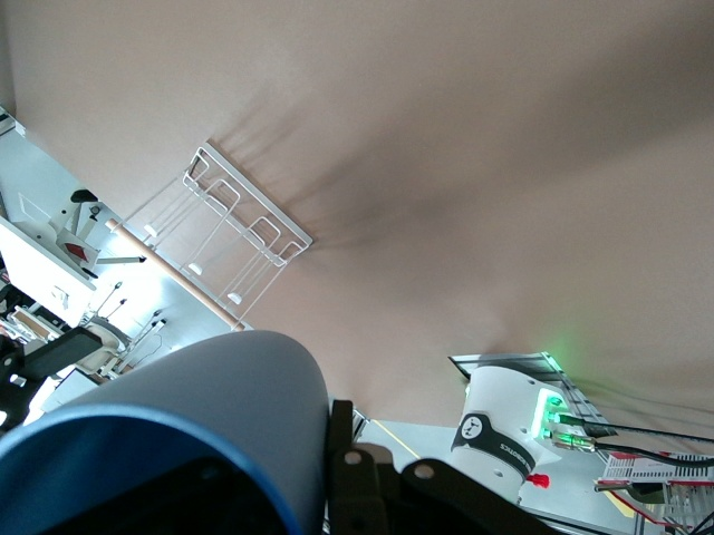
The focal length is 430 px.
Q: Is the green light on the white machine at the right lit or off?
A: The green light is lit.
Q: What's the z-distance of pixel (344, 147) from the camera?
A: 0.531 m
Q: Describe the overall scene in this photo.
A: The view is tilted, showing a plain beige surface with a white wire rack against it and a cluttered room at the left. A large grey cylinder with a blue inside and dark gripper parts fill the lower foreground. At the lower right is a white rounded machine part with a glowing green light and black cables.
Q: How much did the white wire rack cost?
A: The photo can't tell us what the white wire rack cost.
Q: Guess how far pixel (57, 281) is from the lens.
A: 2.203 m
Q: Compute the norm of the vector from the rack seen at (245, 234) to pixel (220, 435).
A: 0.725 m
Q: Determine the distance from pixel (397, 149) to pixel (344, 147).
A: 0.075 m
